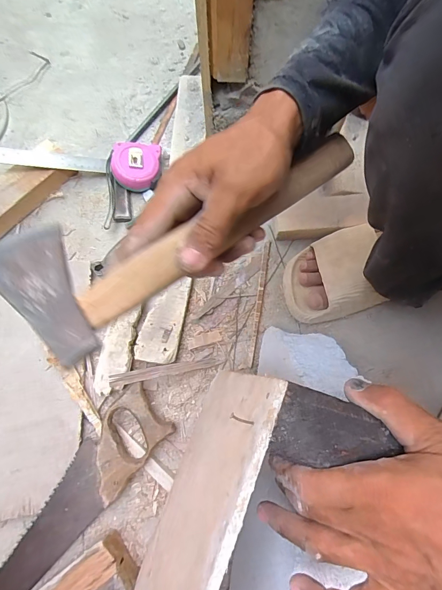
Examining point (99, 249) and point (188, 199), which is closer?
point (188, 199)

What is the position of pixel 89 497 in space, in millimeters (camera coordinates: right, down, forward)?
(-172, 264, 434)

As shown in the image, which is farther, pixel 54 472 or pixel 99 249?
pixel 99 249

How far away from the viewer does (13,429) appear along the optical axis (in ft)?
1.491

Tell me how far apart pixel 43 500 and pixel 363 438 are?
1.392 ft

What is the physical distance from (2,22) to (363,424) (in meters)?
1.011

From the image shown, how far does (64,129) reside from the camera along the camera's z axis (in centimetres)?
61.6

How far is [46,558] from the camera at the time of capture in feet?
1.381

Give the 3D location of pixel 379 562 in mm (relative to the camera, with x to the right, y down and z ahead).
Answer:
(91, 155, 192)

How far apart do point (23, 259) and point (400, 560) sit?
0.288m

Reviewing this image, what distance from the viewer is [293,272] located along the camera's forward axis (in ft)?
1.683

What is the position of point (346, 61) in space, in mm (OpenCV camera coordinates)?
(92, -170, 243)

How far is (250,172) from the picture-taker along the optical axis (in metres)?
0.213

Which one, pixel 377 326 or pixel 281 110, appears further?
pixel 377 326

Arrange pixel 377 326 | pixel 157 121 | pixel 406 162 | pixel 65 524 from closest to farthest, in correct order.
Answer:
pixel 406 162 < pixel 65 524 < pixel 377 326 < pixel 157 121

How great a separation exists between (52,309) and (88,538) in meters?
0.389

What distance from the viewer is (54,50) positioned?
68.0cm

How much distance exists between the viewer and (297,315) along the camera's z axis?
498 millimetres

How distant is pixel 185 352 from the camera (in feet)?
1.627

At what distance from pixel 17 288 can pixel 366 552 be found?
0.266 metres

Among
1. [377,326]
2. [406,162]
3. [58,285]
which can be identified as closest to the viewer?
[406,162]

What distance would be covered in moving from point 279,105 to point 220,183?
0.072 m

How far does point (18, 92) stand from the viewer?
649 millimetres
